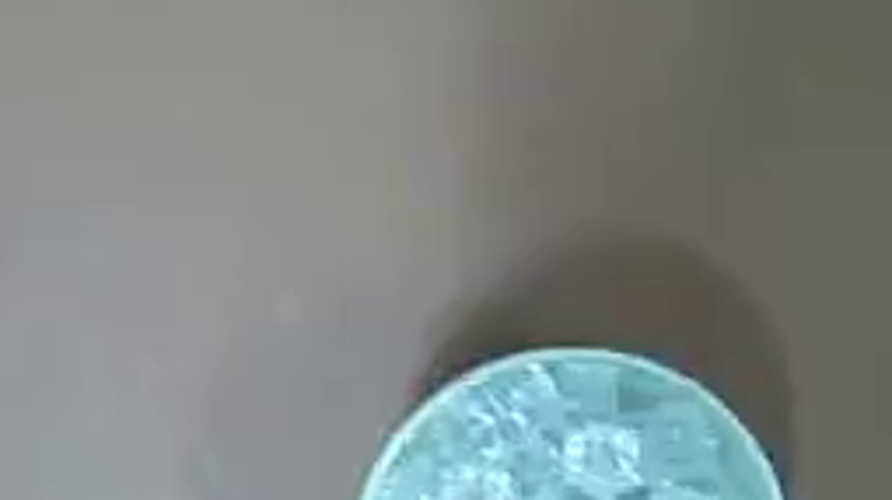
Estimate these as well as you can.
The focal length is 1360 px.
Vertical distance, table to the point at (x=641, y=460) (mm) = 41
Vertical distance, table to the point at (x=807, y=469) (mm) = 0
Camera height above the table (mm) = 455
